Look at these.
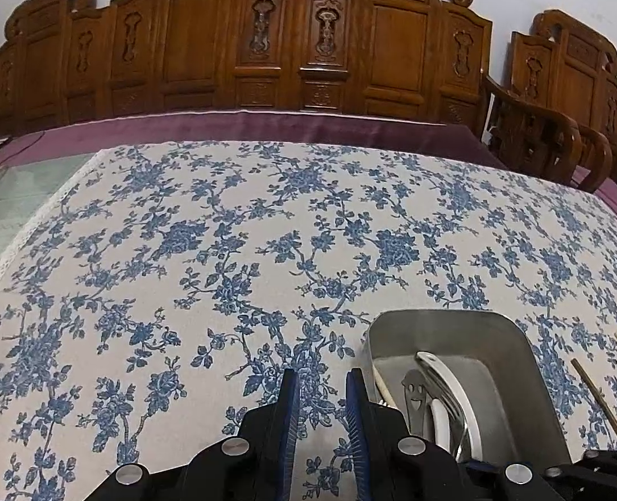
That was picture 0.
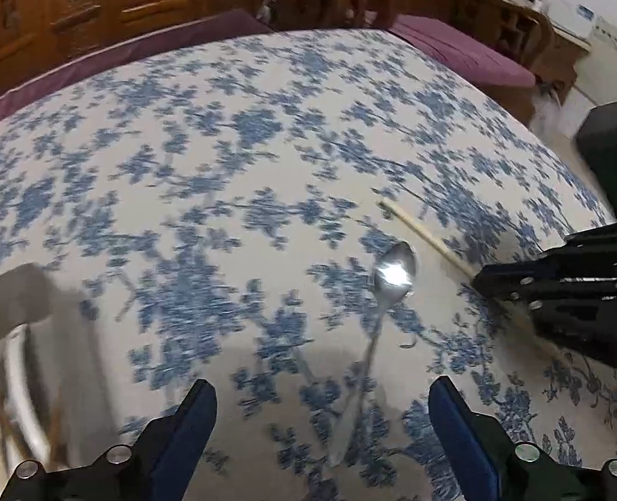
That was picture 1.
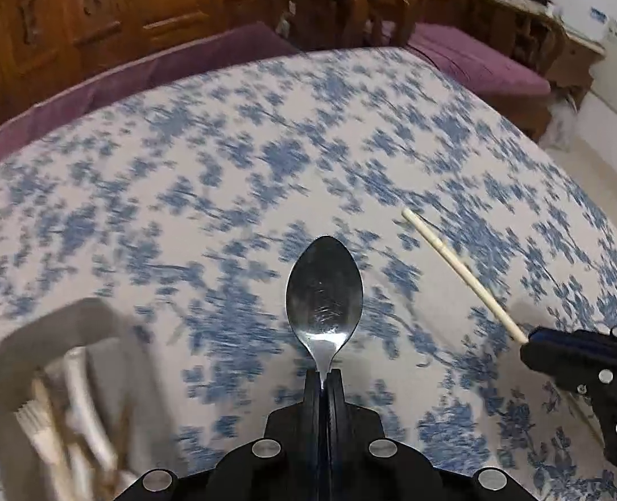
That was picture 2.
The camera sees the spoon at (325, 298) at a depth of 5.1 inches.
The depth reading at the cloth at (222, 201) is 12.7 inches.
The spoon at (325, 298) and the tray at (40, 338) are 8.5 inches apart.
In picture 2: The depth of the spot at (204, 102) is 17.6 inches.
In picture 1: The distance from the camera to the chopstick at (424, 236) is 10.0 inches.
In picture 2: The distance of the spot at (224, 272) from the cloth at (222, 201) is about 3.2 inches.
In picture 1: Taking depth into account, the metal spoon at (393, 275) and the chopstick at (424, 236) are 2.3 inches apart.
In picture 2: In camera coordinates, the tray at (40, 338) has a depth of 7.7 inches.
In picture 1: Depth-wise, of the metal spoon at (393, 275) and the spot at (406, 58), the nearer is the metal spoon at (393, 275).
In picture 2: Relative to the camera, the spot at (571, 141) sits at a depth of 52.9 inches.
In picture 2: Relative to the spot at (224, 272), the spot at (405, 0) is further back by 13.0 inches.
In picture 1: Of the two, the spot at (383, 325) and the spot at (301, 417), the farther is the spot at (383, 325).
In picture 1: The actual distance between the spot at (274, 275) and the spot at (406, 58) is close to 18.3 inches.
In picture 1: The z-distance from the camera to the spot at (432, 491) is 5.7 inches.
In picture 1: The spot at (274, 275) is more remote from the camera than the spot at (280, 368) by 1.5 inches.
